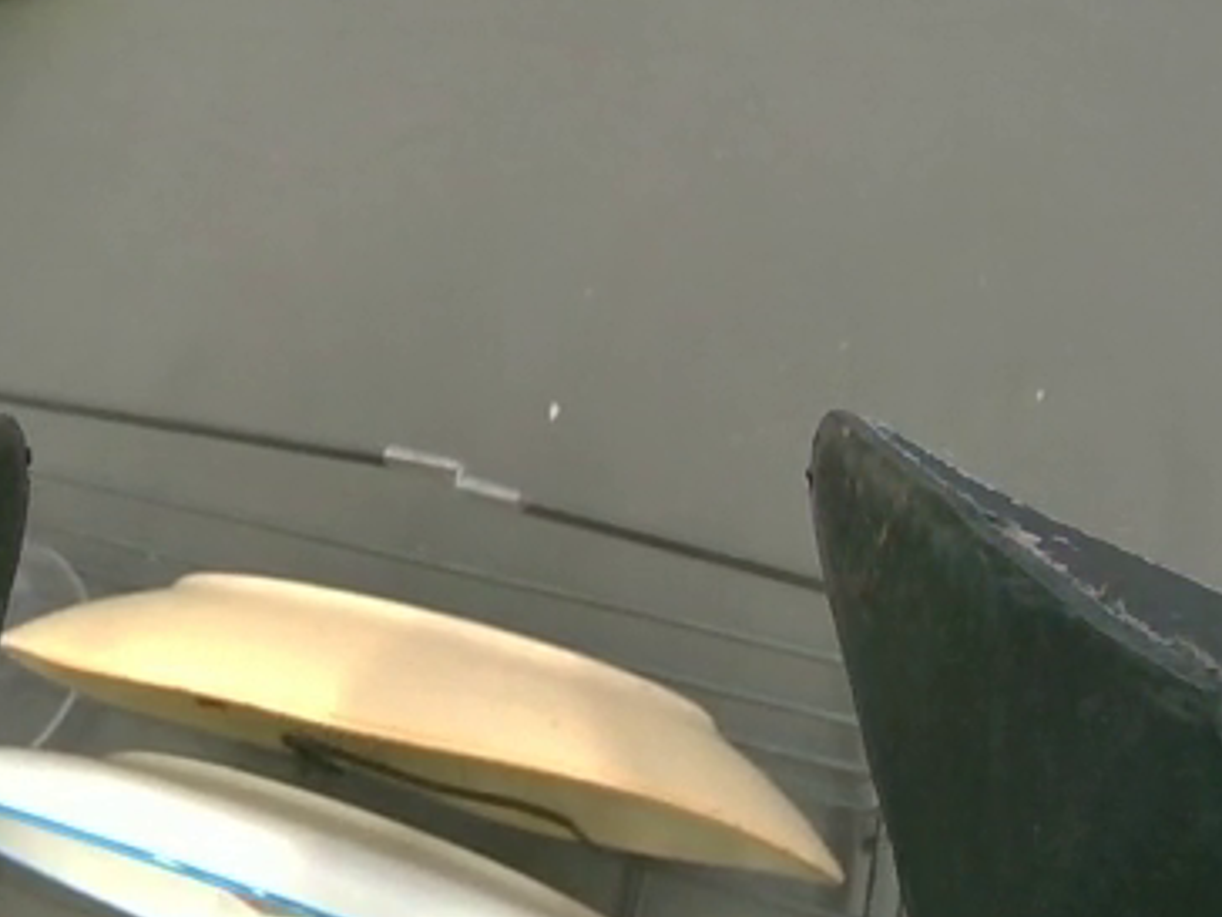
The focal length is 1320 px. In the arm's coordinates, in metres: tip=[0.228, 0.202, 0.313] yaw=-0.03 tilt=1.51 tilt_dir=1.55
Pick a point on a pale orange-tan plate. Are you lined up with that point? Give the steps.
Pale orange-tan plate: pixel (498, 723)
Going straight down, the gripper lands at: (546, 729)
Error right in the picture ≈ -0.009 m
Error up in the picture ≈ 0.001 m
Picture right, in the arm's axes = (cos(yaw), sin(yaw)) = (cos(-0.03), sin(-0.03)) = (1.000, -0.030)
Picture up, in the arm's axes = (-sin(yaw), cos(yaw)) = (0.030, 1.000)
Move = error right · picture right + error up · picture up = -0.009 · (1.000, -0.030) + 0.001 · (0.030, 1.000) = (-0.009, 0.001) m
Goal = tip + move = (0.228, 0.202) + (-0.009, 0.001) = (0.219, 0.203) m
Distance to move = √((-0.009)² + 0.001²) = 0.009 m
Lined up (within 0.02 m)? 0.009 < 0.02, so yes
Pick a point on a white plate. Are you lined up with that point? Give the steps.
White plate: pixel (253, 868)
Going straight down, the gripper lands at: (546, 729)
Error right in the picture ≈ -0.048 m
Error up in the picture ≈ -0.024 m
Picture right, in the arm's axes = (cos(yaw), sin(yaw)) = (cos(-0.03), sin(-0.03)) = (1.000, -0.030)
Picture up, in the arm's axes = (-sin(yaw), cos(yaw)) = (0.030, 1.000)
Move = error right · picture right + error up · picture up = -0.048 · (1.000, -0.030) + (-0.024) · (0.030, 1.000) = (-0.049, -0.023) m
Goal = tip + move = (0.228, 0.202) + (-0.049, -0.023) = (0.179, 0.179) m
Distance to move = √((-0.049)² + (-0.023)²) = 0.054 m
Lined up (within 0.02 m)? 0.054 ≥ 0.02, so no
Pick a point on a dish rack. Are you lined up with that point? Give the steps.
Dish rack: pixel (149, 498)
Going straight down, the gripper lands at: (546, 729)
Error right in the picture ≈ -0.169 m
Error up in the picture ≈ 0.150 m
Picture right, in the arm's axes = (cos(yaw), sin(yaw)) = (cos(-0.03), sin(-0.03)) = (1.000, -0.030)
Picture up, in the arm's axes = (-sin(yaw), cos(yaw)) = (0.030, 1.000)
Move = error right · picture right + error up · picture up = -0.169 · (1.000, -0.030) + 0.150 · (0.030, 1.000) = (-0.165, 0.155) m
Goal = tip + move = (0.228, 0.202) + (-0.165, 0.155) = (0.063, 0.357) m
Distance to move = √((-0.165)² + 0.155²) = 0.226 m
Lined up (within 0.02 m)? 0.226 ≥ 0.02, so no
